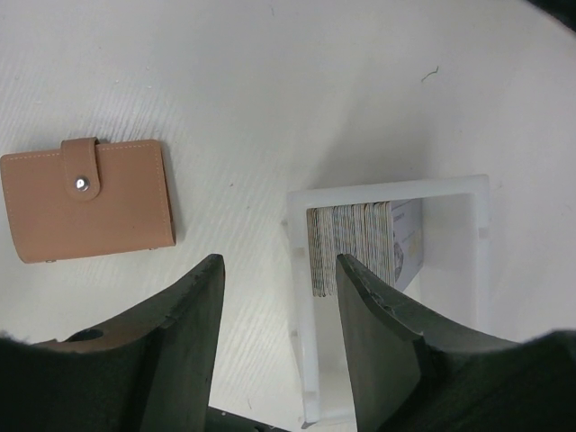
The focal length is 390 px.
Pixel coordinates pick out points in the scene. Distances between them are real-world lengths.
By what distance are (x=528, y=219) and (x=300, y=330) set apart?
22.0 cm

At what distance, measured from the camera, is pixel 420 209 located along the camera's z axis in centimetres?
29.0

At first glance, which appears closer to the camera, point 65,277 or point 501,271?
point 65,277

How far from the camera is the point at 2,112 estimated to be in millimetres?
264

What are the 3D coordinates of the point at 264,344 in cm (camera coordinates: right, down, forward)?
(-1.9, 10.2, 30.7)

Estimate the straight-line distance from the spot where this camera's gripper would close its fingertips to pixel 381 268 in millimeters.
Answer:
104

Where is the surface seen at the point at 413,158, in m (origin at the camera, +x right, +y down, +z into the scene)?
(0.097, -0.044, 0.301)

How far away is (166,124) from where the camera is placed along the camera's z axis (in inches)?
10.92

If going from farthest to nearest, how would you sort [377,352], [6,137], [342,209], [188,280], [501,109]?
[501,109]
[6,137]
[342,209]
[188,280]
[377,352]

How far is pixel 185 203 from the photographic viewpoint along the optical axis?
28.6cm

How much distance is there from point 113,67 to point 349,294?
0.24 meters

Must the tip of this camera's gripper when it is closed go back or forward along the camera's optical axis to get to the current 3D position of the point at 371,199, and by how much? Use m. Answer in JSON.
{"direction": "forward", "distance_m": 0.074}

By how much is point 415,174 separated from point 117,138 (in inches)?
8.79

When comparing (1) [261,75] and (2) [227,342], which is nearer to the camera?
(1) [261,75]

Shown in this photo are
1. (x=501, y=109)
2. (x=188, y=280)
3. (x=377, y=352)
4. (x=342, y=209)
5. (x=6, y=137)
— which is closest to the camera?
(x=377, y=352)

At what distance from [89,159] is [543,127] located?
1.116ft

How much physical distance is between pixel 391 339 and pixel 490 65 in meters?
0.30

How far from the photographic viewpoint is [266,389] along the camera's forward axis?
0.31m

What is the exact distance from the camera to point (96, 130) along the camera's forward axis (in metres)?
0.27

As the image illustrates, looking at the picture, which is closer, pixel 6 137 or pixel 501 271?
pixel 6 137

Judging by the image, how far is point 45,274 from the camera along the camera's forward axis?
282mm

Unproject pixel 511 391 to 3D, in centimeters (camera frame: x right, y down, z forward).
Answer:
(2.4, 1.9, 4.1)

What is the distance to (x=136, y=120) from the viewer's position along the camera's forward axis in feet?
0.90

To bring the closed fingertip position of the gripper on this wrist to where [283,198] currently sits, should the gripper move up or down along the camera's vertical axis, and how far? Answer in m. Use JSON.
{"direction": "up", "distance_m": 0.031}

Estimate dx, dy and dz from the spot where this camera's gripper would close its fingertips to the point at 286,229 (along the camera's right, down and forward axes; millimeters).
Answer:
(2, -7, 148)

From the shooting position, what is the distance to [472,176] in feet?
0.75
